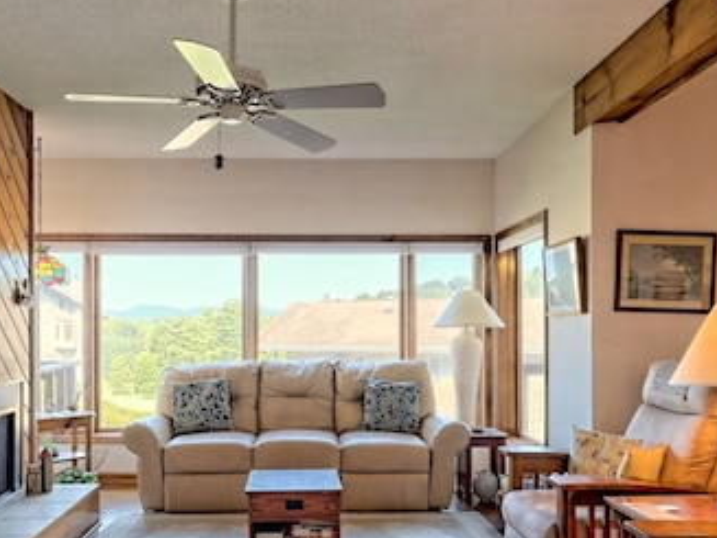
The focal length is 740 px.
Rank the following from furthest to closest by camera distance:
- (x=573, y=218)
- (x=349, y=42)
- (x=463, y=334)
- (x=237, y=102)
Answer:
1. (x=463, y=334)
2. (x=573, y=218)
3. (x=349, y=42)
4. (x=237, y=102)

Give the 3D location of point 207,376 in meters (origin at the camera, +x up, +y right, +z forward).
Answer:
(-0.83, -1.16, 5.59)

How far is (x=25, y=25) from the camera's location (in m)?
3.42

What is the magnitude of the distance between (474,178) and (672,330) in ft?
8.51

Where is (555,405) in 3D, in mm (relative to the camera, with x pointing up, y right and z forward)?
(-875, 1254, 4776)

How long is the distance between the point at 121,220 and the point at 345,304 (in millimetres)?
2013

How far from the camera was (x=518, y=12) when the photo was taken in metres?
3.38

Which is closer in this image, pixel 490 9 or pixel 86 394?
pixel 490 9

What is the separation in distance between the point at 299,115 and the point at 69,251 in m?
2.55

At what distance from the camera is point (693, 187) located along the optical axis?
14.0ft

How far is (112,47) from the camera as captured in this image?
370 centimetres

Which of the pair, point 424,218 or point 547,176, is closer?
point 547,176

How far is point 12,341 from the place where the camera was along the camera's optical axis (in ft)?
14.5

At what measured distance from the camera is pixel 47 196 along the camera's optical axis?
6.18m

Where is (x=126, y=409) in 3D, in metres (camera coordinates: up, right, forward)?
(-1.21, -2.00, 6.22)

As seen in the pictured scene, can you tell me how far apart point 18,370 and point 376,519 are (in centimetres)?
245

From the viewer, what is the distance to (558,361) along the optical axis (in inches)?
189

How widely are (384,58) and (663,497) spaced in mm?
2462

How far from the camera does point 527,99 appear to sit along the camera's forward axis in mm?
4738

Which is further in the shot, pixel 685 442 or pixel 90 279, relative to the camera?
pixel 90 279

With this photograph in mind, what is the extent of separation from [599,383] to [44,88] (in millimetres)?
3614

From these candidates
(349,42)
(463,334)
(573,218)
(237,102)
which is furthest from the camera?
(463,334)

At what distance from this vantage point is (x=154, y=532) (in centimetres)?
438
